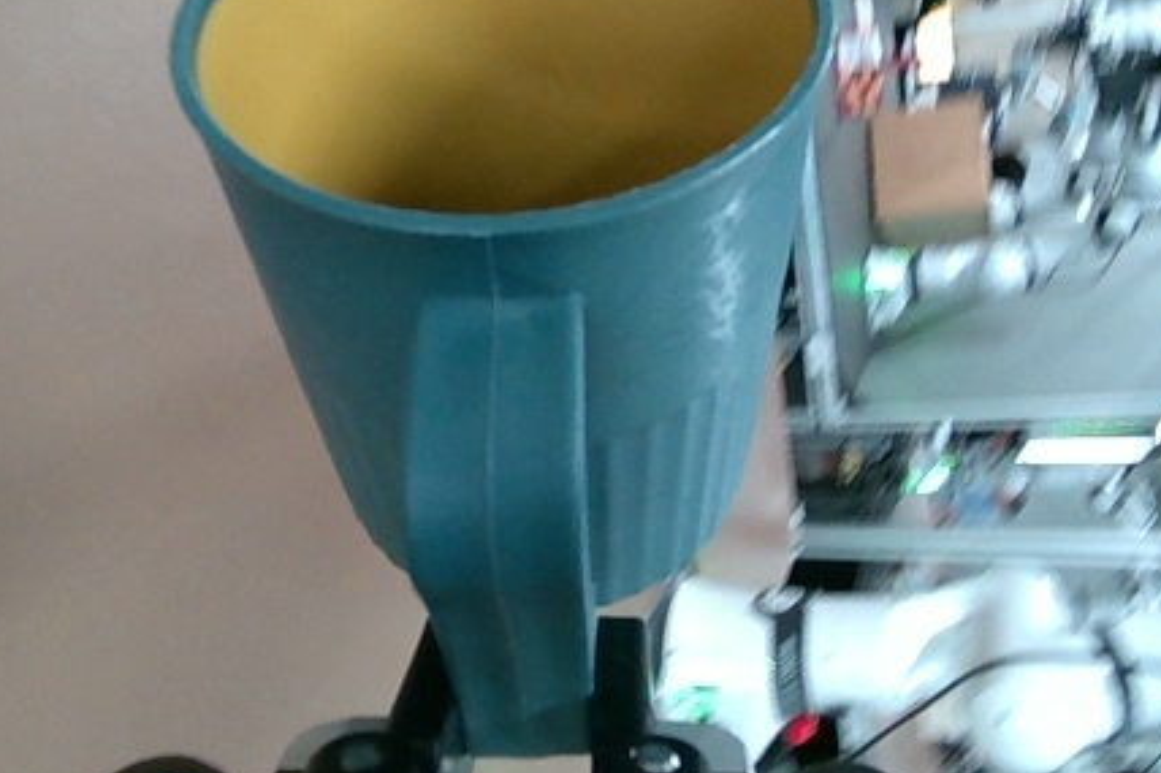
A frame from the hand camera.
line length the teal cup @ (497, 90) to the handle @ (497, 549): 3.3 inches
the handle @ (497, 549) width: 0.6 inches
